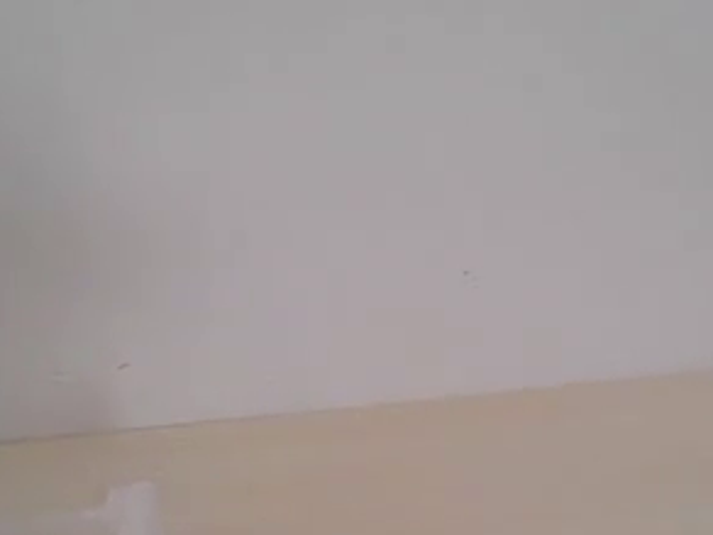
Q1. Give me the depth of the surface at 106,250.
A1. 0.667 metres.

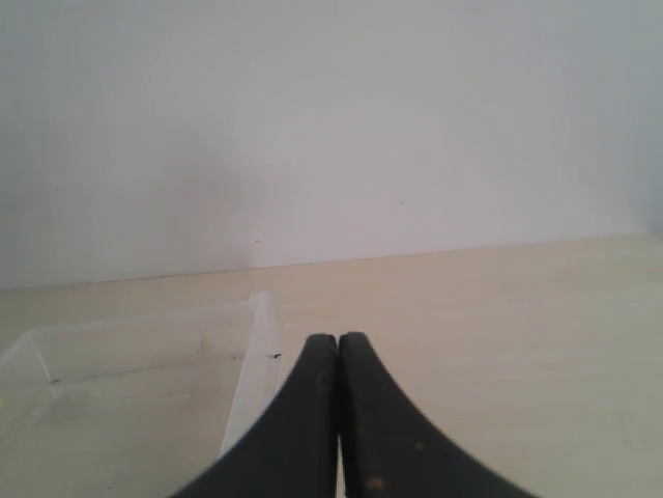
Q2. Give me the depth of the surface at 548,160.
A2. 0.651 metres.

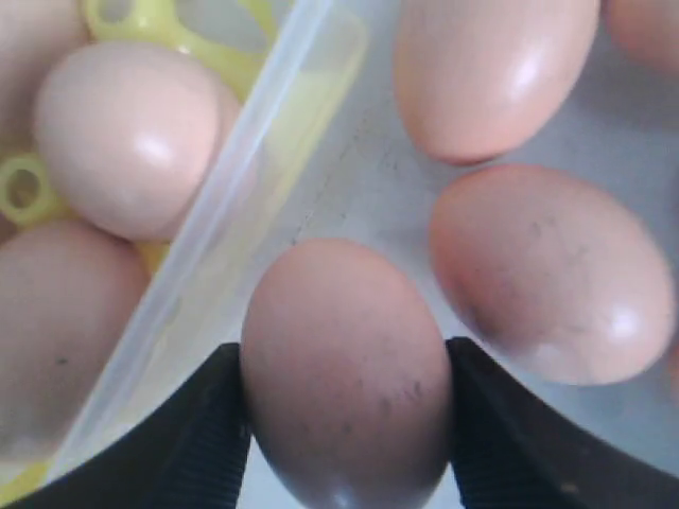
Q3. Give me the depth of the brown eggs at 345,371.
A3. 0.093 metres.

